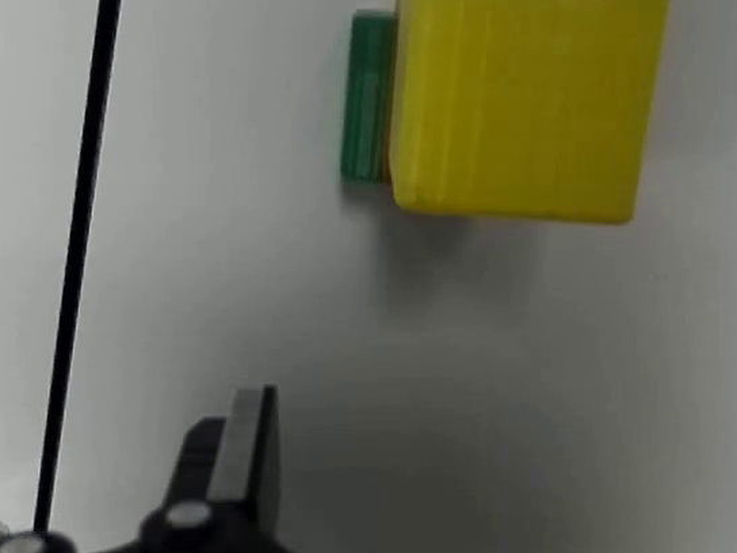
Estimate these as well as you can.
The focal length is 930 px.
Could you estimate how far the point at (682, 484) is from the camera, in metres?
0.383 m
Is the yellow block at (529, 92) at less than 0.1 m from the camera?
no
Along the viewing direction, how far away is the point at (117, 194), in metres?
0.345 m
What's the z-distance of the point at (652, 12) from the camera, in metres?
0.177 m
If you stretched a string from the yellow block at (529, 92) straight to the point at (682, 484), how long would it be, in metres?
0.253 m
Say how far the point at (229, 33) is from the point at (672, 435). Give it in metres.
0.232 m
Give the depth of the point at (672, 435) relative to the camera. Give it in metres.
0.375 m
